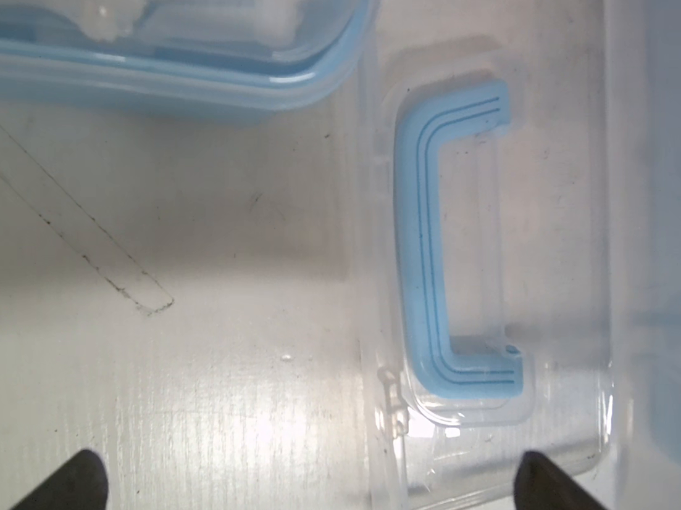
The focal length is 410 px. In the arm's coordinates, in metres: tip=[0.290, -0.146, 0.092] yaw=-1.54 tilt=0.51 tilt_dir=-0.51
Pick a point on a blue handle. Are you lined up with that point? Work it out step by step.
Blue handle: at (471, 111)
Going straight down, the gripper lands at: (257, 359)
Error right in the picture: about 0.097 m
Error up in the picture: about 0.102 m
Picture right, in the arm's axes = (cos(yaw), sin(yaw)) = (cos(-1.54), sin(-1.54)) = (0.031, -1.000)
Picture up, in the arm's axes = (-sin(yaw), cos(yaw)) = (1.000, 0.031)
Move = error right * picture right + error up * picture up = 0.097 * (0.031, -1.000) + 0.102 * (1.000, 0.031) = (0.105, -0.094) m
New position = tip + move = (0.290, -0.146) + (0.105, -0.094) = (0.395, -0.240) m
Length of the move = sqrt(0.105^2 + (-0.094)^2) = 0.141 m
Lined up (within 0.02 m)? 0.141 >= 0.02, so no
